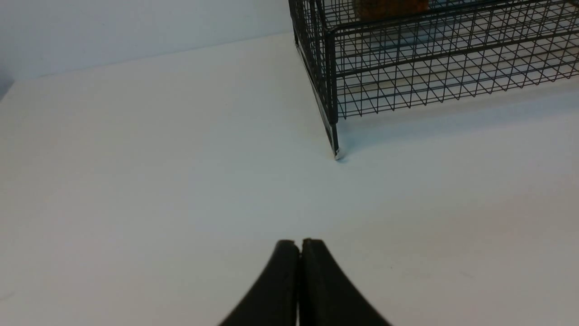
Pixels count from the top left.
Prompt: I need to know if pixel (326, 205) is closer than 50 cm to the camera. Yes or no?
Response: yes

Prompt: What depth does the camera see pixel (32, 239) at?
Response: approx. 32.7 cm

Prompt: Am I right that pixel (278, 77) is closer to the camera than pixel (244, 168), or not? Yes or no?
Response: no

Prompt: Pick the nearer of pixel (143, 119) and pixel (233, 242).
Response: pixel (233, 242)

